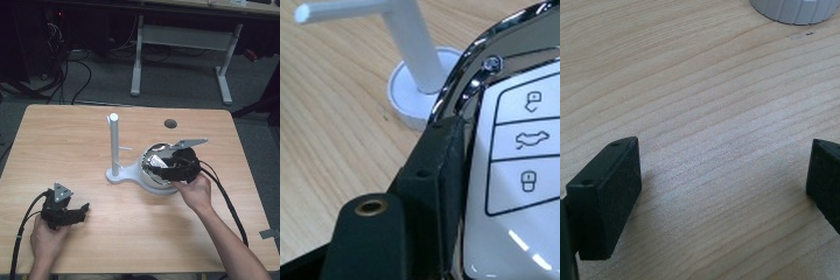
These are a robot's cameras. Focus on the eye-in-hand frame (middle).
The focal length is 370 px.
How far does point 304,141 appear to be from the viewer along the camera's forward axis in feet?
0.885

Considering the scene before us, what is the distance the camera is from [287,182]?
0.844 ft

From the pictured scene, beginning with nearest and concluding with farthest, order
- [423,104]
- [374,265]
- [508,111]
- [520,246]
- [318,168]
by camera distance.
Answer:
[374,265]
[520,246]
[508,111]
[423,104]
[318,168]

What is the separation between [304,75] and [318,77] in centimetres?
1.3

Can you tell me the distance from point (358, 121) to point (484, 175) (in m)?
0.175

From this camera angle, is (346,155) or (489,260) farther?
(346,155)

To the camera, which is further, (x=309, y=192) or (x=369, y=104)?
(x=369, y=104)

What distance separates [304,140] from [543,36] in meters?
0.202

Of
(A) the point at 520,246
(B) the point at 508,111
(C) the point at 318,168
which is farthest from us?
(C) the point at 318,168

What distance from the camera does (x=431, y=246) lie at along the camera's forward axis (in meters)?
0.079

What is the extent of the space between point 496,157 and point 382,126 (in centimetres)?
16.0

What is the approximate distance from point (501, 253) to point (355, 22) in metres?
0.270

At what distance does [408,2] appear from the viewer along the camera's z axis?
185mm

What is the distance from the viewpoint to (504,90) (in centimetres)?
11.4

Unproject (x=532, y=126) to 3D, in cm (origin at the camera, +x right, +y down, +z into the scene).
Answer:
(3.1, -0.4, 10.0)

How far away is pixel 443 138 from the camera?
94 millimetres

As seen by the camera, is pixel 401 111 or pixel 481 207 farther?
pixel 401 111

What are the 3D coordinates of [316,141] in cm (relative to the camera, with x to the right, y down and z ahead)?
(-6.6, 0.1, 26.6)

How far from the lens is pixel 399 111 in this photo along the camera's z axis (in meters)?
0.236

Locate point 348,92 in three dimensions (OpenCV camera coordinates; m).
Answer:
(-0.048, -0.034, 0.280)

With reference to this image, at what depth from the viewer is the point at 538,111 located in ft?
0.335

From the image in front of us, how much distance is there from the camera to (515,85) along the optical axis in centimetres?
11.3
